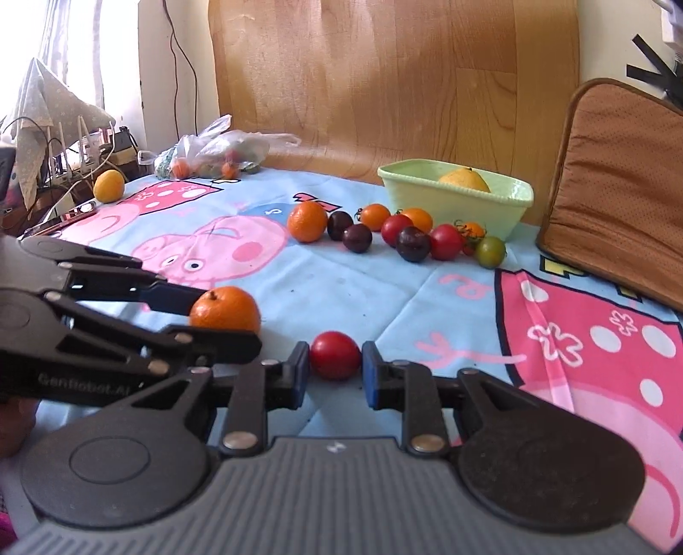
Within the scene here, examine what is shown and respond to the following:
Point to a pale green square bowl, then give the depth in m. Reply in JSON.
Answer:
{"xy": [453, 194], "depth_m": 0.281}

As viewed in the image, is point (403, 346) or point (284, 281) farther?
point (284, 281)

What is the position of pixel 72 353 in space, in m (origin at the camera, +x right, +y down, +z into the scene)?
(-0.083, 0.025, 0.074)

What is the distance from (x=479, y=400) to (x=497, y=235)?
26.2 centimetres

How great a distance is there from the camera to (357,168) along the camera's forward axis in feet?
1.716

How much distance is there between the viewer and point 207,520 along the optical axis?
0.115 ft

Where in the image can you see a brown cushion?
(619, 179)

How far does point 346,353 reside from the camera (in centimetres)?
13.7

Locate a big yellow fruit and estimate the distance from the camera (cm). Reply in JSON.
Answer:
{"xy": [465, 178], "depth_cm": 29.0}

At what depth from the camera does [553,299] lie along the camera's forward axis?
0.670 ft

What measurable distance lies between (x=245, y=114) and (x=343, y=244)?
1.787 ft

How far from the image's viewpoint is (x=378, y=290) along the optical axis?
222 millimetres

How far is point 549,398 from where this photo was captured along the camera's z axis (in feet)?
0.423

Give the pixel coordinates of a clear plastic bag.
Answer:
(214, 152)

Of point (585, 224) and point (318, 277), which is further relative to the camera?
point (585, 224)

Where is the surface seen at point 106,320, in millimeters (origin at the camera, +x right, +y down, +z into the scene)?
(-81, 17, 92)

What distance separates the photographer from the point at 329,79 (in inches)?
19.04

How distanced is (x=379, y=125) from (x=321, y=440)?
0.511 meters

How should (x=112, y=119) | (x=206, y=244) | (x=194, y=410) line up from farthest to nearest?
(x=112, y=119) > (x=206, y=244) > (x=194, y=410)

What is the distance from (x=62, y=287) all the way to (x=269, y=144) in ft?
1.712

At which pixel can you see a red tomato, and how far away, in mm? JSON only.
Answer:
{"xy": [335, 355], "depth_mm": 136}

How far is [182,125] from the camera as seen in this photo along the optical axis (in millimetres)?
758
